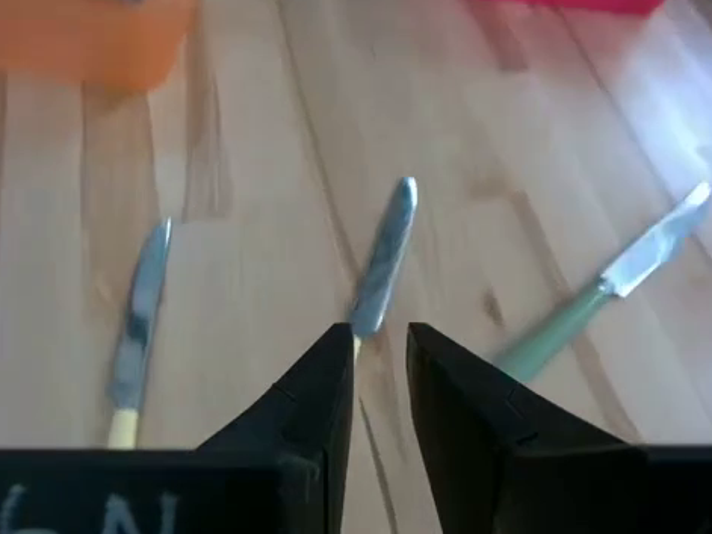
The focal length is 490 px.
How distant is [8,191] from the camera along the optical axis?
0.277m

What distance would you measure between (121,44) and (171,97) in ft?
0.141

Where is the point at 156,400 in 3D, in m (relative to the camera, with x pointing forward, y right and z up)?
(0.237, -0.097, -0.065)

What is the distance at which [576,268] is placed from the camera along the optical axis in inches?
11.38

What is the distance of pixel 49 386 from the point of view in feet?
0.771

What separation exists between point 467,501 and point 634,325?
245mm

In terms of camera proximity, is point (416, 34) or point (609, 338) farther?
point (416, 34)

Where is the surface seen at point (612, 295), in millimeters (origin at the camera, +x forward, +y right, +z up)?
(283, 145, -16)

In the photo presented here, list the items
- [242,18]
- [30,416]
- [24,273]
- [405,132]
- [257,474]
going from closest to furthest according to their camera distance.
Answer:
[257,474], [30,416], [24,273], [405,132], [242,18]

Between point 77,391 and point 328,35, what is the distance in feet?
0.916

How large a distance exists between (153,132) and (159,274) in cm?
9.9

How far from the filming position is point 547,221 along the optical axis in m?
0.301

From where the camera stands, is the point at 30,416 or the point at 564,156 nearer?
the point at 30,416

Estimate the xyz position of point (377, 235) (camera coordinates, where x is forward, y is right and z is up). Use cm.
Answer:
(28.6, 1.2, 1.8)

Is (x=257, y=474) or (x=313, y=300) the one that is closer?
(x=257, y=474)

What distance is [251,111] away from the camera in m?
0.317

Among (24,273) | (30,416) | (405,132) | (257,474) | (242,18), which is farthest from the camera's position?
(242,18)

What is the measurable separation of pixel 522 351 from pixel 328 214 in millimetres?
130

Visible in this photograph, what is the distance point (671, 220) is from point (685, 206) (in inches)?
0.64

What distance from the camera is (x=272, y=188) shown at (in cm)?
29.4

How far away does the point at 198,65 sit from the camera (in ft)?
1.080

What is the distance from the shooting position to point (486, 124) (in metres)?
0.329

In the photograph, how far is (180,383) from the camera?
24.2cm
